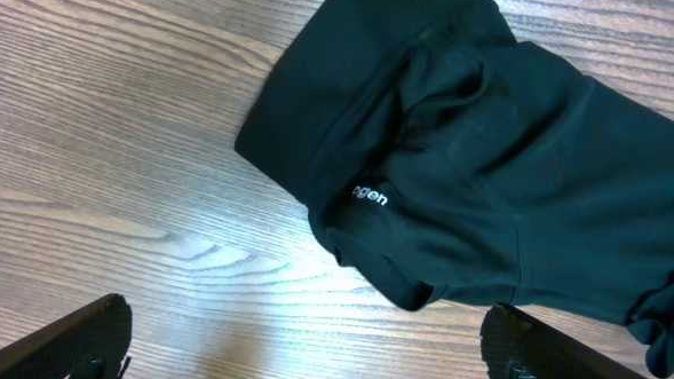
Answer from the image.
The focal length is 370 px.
How far forward, along the gripper's axis, is the black fabric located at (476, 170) from the tips of the jaws?

171 millimeters.

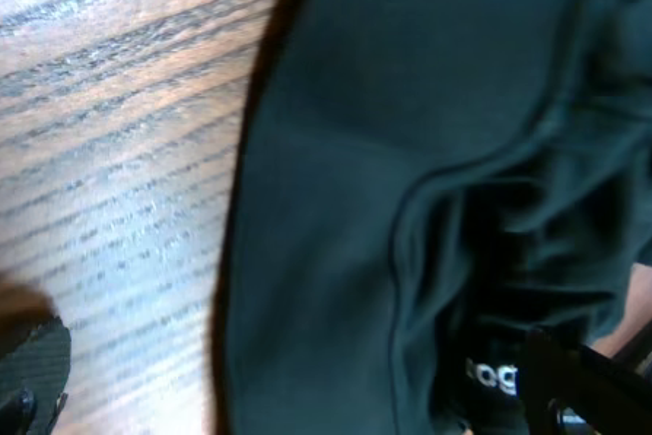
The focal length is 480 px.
How far forward, along the gripper's axis, is the black fabric located at (501, 145) from the tips of the jaws?

46 millimeters.

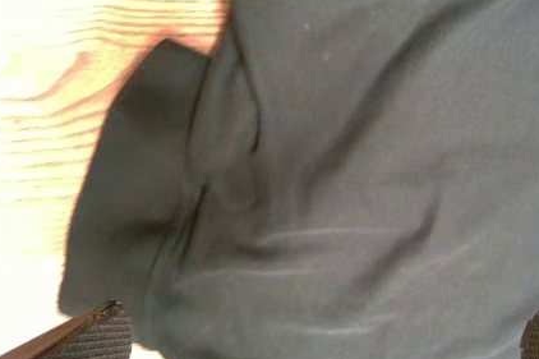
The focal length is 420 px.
How far forward, along the gripper's axis, is the fabric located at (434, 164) from the tips of the jaws?

174 millimeters.

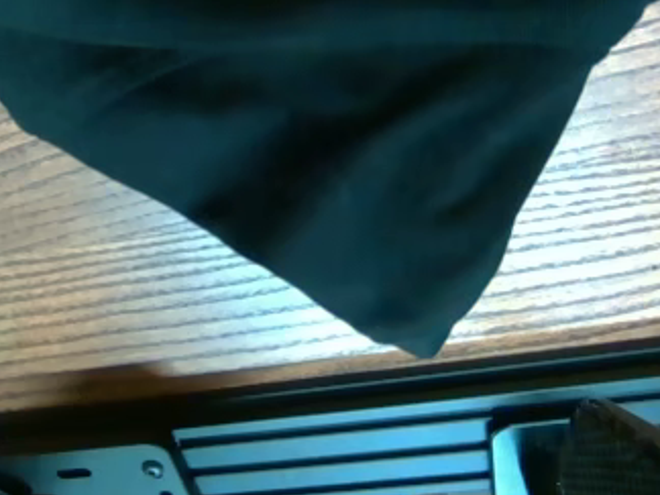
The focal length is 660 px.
How far forward, along the gripper's axis, is the black fabric located at (290, 13) from the tips of the jaws?

127 millimeters.

